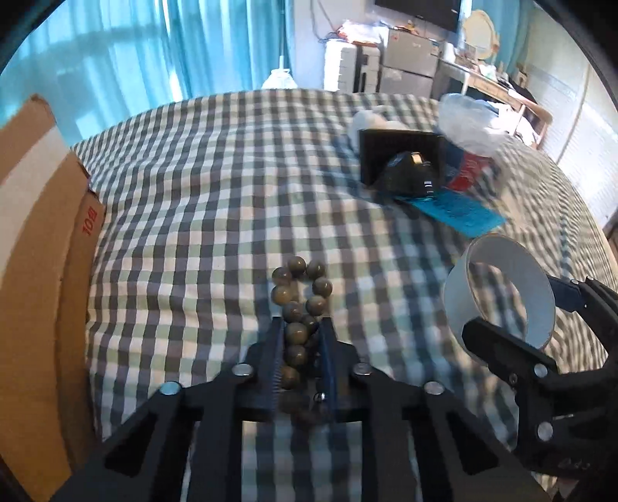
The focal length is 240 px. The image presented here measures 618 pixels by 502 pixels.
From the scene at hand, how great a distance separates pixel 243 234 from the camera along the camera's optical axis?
6.20 inches

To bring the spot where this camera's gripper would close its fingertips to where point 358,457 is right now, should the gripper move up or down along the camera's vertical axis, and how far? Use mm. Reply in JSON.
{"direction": "down", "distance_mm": 60}

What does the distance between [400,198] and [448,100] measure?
0.330 ft

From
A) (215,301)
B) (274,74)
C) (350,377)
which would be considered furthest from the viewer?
(274,74)

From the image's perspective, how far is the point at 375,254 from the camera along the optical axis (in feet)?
0.491

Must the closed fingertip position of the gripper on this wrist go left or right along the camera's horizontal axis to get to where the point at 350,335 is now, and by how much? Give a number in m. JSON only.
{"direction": "right", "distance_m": 0.028}

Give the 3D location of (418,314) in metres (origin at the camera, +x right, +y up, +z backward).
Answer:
(0.071, -0.030, -0.128)

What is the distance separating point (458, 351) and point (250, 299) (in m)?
0.131

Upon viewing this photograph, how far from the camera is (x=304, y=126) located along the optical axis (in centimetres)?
21.6

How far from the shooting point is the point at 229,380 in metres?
0.070

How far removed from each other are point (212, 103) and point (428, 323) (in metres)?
0.309

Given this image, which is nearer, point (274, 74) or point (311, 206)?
point (311, 206)

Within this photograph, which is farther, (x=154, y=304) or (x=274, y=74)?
(x=274, y=74)

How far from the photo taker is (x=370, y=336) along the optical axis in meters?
0.123

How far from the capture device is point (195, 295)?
0.135 meters

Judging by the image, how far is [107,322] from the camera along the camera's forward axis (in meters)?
0.121

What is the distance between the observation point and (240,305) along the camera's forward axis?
0.437 feet

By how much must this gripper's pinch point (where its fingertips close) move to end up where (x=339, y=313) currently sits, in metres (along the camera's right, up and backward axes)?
(0.022, 0.007, -0.001)

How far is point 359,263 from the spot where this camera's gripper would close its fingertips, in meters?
0.054

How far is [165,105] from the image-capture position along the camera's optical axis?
0.222 metres

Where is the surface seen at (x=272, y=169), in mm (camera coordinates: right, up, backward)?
(-23, 77, -184)

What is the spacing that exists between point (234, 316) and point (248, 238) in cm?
5.3

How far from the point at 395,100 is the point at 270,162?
0.624ft

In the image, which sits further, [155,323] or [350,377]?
[155,323]

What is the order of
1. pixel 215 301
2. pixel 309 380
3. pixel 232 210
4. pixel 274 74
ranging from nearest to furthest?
pixel 309 380 < pixel 215 301 < pixel 232 210 < pixel 274 74

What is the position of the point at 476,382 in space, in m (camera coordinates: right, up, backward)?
(0.107, -0.073, -0.102)
